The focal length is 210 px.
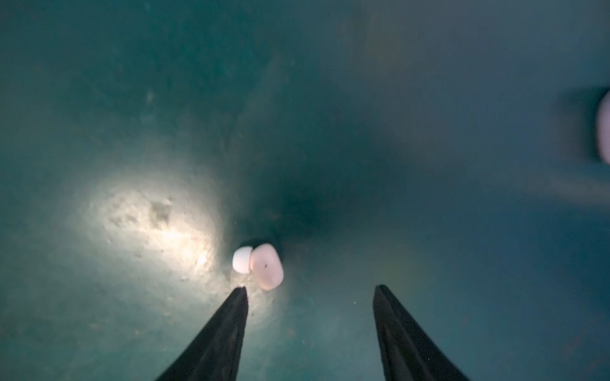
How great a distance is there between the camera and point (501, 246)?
0.521ft

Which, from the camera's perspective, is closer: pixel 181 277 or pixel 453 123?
pixel 181 277

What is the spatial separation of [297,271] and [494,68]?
0.552 feet

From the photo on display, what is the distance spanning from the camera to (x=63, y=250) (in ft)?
0.316

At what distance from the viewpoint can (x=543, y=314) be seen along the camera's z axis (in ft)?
0.597

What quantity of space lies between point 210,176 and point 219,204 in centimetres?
1.4

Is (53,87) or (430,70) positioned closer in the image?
(53,87)

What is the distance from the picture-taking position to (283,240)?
11.9 centimetres

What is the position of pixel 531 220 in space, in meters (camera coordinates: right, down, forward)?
(0.170, 0.033, 0.162)

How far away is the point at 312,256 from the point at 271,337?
0.052 meters

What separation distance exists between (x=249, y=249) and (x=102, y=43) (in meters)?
0.107

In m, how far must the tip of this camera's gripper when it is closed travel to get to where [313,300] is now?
0.041

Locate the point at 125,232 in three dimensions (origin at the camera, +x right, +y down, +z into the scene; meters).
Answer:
(-0.086, 0.026, 0.101)

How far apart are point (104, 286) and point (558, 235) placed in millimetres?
306

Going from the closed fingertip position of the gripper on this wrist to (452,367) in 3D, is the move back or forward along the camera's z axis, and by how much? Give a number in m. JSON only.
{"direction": "back", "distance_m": 0.037}

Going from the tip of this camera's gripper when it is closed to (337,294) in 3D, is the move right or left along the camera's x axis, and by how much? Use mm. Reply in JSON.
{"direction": "right", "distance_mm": 20}

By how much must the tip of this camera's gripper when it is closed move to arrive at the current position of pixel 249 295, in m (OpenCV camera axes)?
(-0.031, 0.013, 0.025)

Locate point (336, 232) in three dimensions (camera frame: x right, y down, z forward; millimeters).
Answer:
(17, 32, 126)

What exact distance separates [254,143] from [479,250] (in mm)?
171

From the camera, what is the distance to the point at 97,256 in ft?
0.328

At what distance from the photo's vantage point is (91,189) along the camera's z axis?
0.313 ft

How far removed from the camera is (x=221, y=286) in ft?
0.378

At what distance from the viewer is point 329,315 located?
5.25 inches

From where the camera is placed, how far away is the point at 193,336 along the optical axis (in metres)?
0.116

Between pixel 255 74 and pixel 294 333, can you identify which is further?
pixel 294 333
